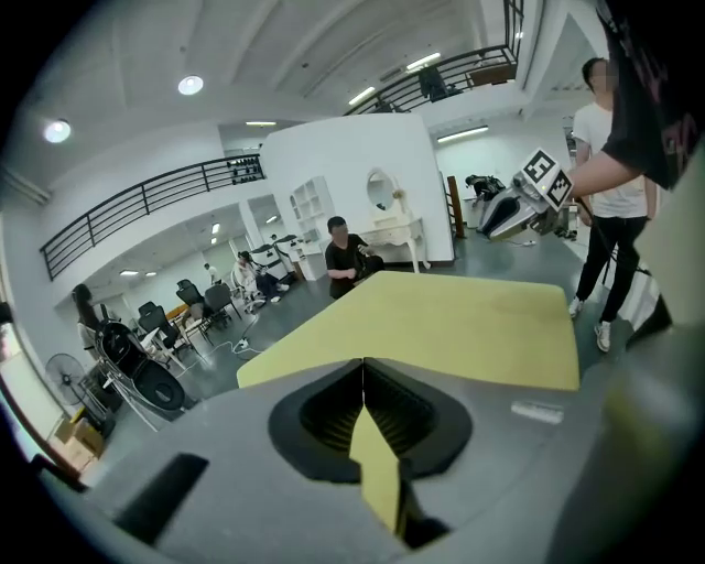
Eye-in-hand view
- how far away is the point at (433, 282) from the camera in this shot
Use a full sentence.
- By my estimate, the point at (433, 282) is 0.6 m from the camera.
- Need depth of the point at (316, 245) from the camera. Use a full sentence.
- The point at (316, 245) is at a depth of 2.9 m.
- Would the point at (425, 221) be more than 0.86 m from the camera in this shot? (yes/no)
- Yes.
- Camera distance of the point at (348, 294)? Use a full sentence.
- The scene depth at the point at (348, 294) is 0.7 m.
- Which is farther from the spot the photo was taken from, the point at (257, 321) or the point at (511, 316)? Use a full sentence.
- Of the point at (257, 321) and the point at (511, 316), the camera is farther from the point at (257, 321).
